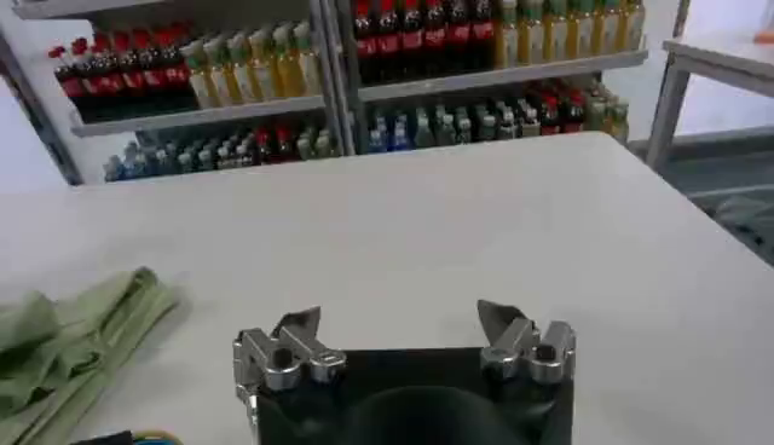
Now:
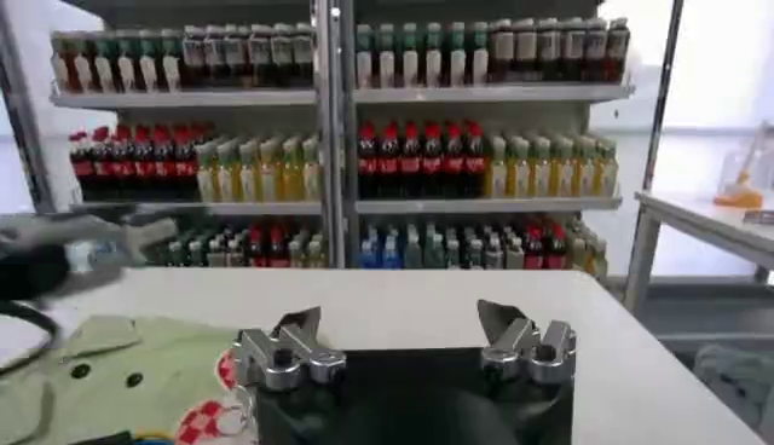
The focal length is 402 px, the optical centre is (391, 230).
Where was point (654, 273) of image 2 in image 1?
[679, 133]
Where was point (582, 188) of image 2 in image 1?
[603, 44]
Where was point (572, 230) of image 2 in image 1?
[591, 94]
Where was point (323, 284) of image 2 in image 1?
[333, 173]
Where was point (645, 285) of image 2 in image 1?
[669, 144]
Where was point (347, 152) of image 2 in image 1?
[343, 35]
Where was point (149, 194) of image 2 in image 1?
[146, 106]
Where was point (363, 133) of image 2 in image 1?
[357, 10]
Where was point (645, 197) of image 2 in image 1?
[674, 46]
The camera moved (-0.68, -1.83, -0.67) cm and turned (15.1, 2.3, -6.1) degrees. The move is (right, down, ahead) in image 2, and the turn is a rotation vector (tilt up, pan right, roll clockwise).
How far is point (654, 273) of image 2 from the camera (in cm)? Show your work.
In image 1: (679, 133)
Lens distortion: small
With the camera's turn undone = (679, 133) rotated by (-15.1, -2.3, 6.1) degrees = (653, 270)
Parallax in y = 270 - 273 = -3 px, too small to triangulate
Depth by eye ≈ 214.6 cm
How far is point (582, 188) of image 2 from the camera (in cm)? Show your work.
In image 1: (603, 44)
Lens distortion: small
With the camera's turn undone = (603, 44) rotated by (-15.1, -2.3, 6.1) degrees = (580, 183)
Parallax in y = 183 - 188 = -5 px, too small to triangulate
Depth by eye ≈ 132.1 cm
